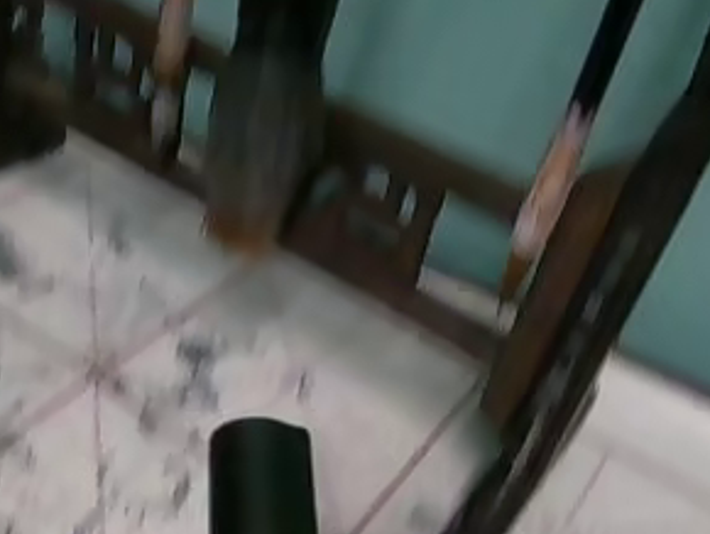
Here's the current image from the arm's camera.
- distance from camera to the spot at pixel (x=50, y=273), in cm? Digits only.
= 31.7
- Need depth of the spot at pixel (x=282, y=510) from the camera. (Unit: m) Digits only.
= 0.163
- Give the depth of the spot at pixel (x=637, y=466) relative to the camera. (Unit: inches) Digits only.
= 12.1
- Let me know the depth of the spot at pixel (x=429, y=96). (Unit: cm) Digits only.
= 40.8
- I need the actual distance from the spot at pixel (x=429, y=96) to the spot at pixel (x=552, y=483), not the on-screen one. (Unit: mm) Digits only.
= 178
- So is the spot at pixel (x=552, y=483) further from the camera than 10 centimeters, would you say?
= Yes.
